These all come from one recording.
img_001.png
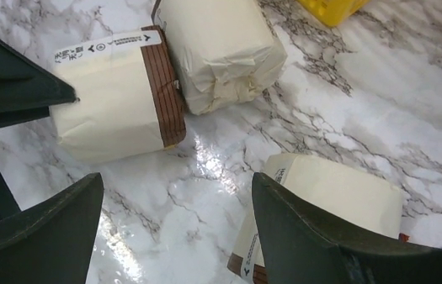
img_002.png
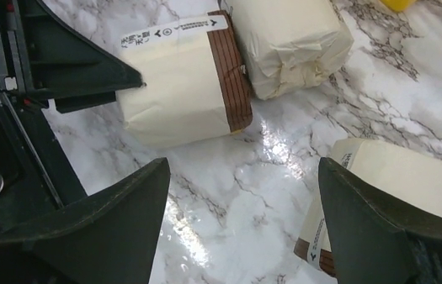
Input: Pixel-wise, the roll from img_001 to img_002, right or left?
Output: right
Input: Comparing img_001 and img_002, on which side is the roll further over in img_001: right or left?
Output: left
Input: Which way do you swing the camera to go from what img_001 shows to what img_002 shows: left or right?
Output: left
